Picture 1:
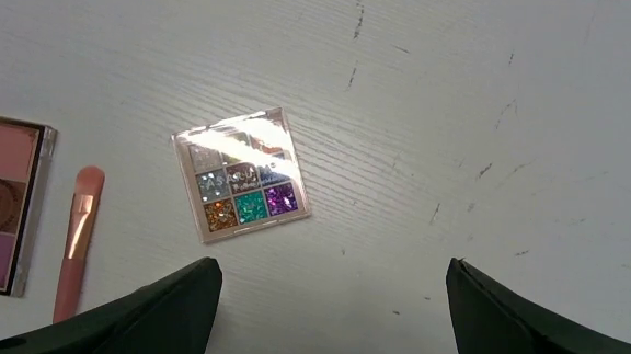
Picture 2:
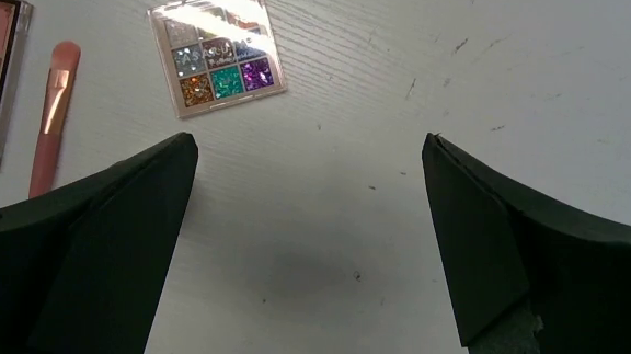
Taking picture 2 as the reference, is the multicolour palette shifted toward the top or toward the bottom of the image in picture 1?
toward the bottom

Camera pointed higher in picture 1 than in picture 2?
yes

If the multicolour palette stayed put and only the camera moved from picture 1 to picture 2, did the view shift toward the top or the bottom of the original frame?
the bottom

